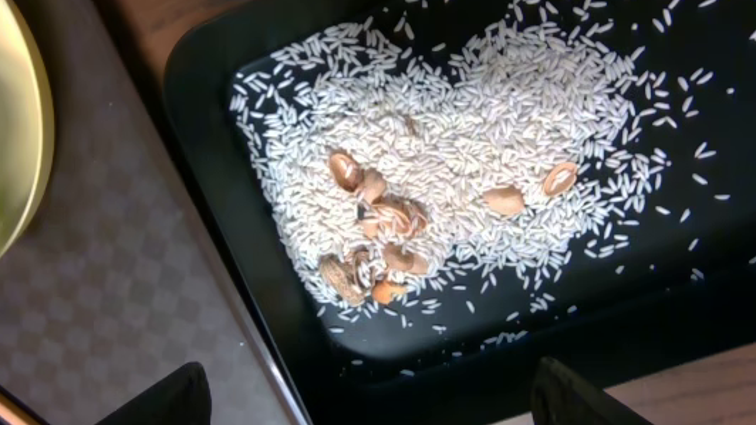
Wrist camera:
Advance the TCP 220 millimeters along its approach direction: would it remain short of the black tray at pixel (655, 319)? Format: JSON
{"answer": false}
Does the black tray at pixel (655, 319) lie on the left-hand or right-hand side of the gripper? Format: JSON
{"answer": "right"}
